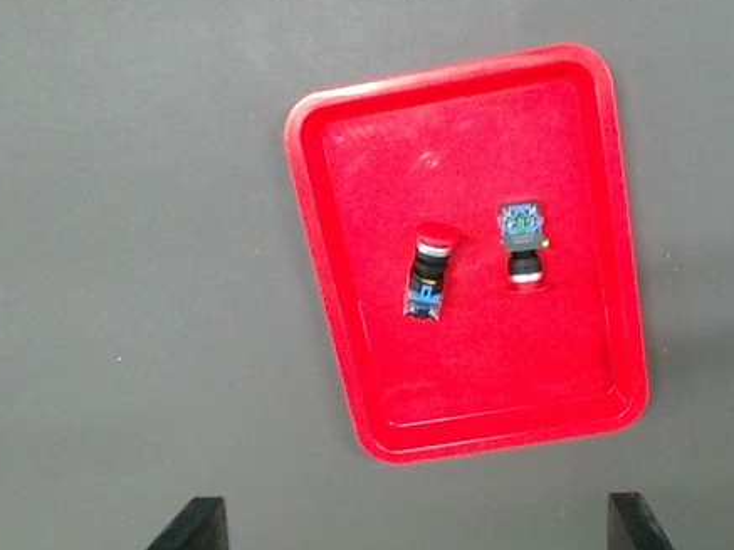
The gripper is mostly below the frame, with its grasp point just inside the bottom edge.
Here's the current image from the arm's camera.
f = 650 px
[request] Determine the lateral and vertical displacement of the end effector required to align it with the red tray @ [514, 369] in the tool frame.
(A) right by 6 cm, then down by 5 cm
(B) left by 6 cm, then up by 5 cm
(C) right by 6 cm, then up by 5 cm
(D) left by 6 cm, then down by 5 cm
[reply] (A) right by 6 cm, then down by 5 cm
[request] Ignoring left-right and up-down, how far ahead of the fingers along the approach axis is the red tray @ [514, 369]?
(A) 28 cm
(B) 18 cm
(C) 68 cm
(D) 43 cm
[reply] (D) 43 cm
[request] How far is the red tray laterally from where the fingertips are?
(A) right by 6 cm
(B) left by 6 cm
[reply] (A) right by 6 cm
